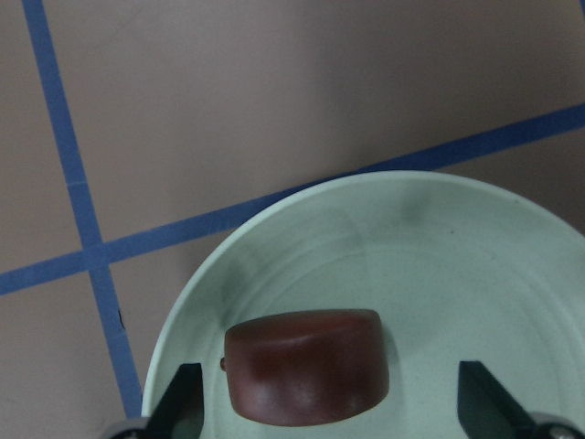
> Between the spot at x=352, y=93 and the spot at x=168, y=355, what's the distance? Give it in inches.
5.2 inches
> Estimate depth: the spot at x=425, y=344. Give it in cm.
17.8 centimeters
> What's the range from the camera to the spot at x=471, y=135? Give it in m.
0.181 meters
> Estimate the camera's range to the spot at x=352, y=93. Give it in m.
0.185 meters
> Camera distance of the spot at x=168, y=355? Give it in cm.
16.5 centimeters
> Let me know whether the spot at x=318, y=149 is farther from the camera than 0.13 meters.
Yes
